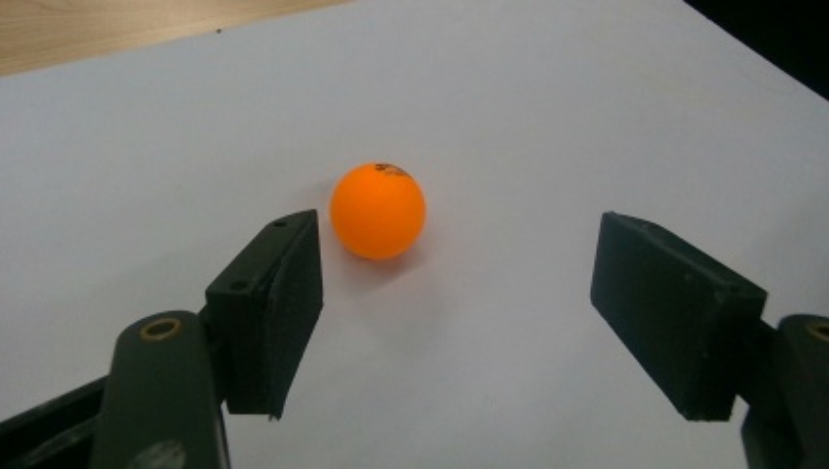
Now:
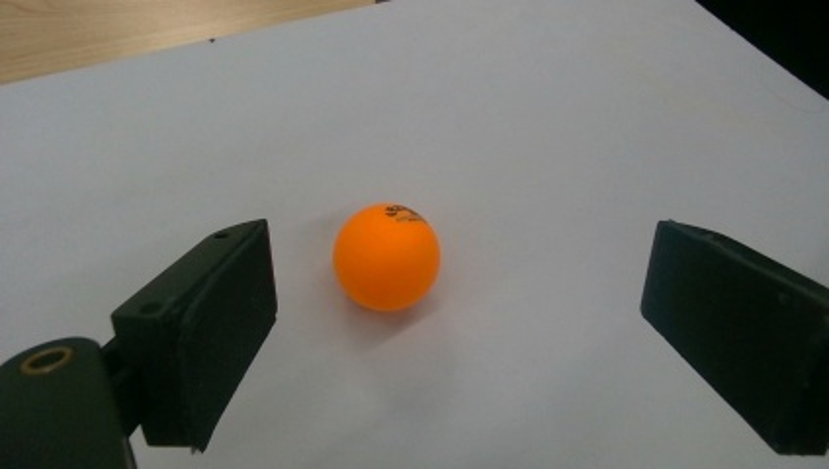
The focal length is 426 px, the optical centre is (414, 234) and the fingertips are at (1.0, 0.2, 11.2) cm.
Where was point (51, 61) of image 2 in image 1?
[73, 53]
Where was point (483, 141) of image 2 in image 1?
[469, 119]
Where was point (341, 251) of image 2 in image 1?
[337, 205]
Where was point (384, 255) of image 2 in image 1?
[374, 204]
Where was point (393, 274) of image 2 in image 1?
[383, 222]
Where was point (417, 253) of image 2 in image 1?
[404, 204]
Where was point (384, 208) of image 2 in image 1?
[374, 164]
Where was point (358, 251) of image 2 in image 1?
[352, 204]
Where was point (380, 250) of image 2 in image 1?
[371, 203]
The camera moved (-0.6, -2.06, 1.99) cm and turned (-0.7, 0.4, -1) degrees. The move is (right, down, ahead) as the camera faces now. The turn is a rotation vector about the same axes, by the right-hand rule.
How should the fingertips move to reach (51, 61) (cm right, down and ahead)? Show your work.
Same point in image 1: (73, 53)
Lens distortion: small
Corrected for the turn = (73, 53) rotated by (0.7, -0.4, 1) degrees = (70, 40)
Disparity in y = 40 - 61 = -21 px
Pixels from centre = 40 - 234 = -194 px
Depth = (focal length * move down - pixels from centre * move ahead) / disparity = (426 * (-2.06) - (-194) * 1.99) / (-21) = (-877.56 - (-386.06)) / (-21) = -491.5 / (-21) = 23.4 cm
Right of the camera: about -20.1 cm
Down from the camera: about -9.6 cm
Offset = (right, down, depth) - fingertips = (-20.1, -9.6, 23.4) - (1.0, 0.2, 11.2) = (-21.1, -9.8, 12.2) cm
If I closed now, would that point be between the fingertips? no
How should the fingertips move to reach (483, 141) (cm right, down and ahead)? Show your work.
Same point in image 1: (469, 119)
Lens distortion: small
Corrected for the turn = (469, 119) rotated by (0.7, -0.4, 1) degrees = (468, 114)
Disparity in y = 114 - 141 = -27 px
Pixels from centre = 114 - 234 = -120 px
Depth = (focal length * move down - pixels from centre * move ahead) / disparity = (426 * (-2.06) - (-120) * 1.99) / (-27) = (-877.56 - (-238.8)) / (-27) = -638.76 / (-27) = 23.7 cm
Right of the camera = (x - centre x) * depth / focal length = (483 - 414) * 23.7 / 426 = 3.8 cm
Down from the camera = (y - centre y) * depth / focal length = (141 - 234) * 23.7 / 426 = -5.2 cm
Offset = (right, down, depth) - fingertips = (3.8, -5.2, 23.7) - (1.0, 0.2, 11.2) = (2.8, -5.4, 12.5) cm
If I closed now, would that point be between the fingertips? no
